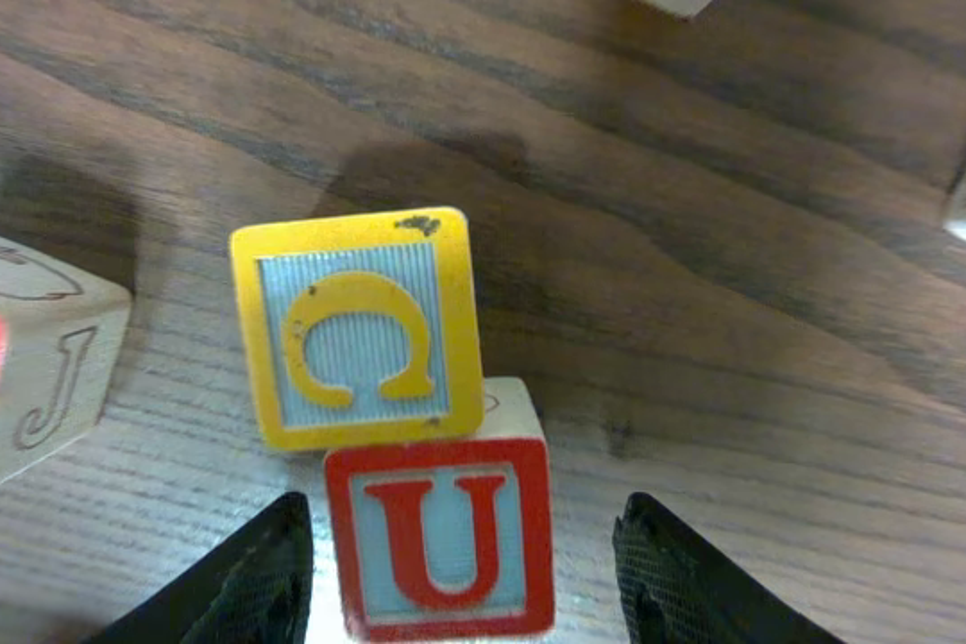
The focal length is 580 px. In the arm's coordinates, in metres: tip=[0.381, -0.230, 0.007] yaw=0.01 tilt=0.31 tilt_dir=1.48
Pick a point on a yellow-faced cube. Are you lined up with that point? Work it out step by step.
Yellow-faced cube: pixel (360, 326)
Where the gripper would land: (455, 528)
Gap right in the image ≈ -0.013 m
Gap up in the image ≈ 0.036 m
Image right, in the arm's axes = (cos(yaw), sin(yaw)) = (cos(0.01), sin(0.01)) = (1.000, 0.010)
Image up, in the arm's axes = (-sin(yaw), cos(yaw)) = (-0.010, 1.000)
Move = gap right × image right + gap up × image up = -0.013 × (1.000, 0.010) + 0.036 × (-0.010, 1.000) = (-0.013, 0.036) m
Goal = tip + move = (0.381, -0.230) + (-0.013, 0.036) = (0.368, -0.194) m
Distance to move = √((-0.013)² + 0.036²) = 0.038 m
Lined up (within 0.02 m)? 0.038 ≥ 0.02, so no
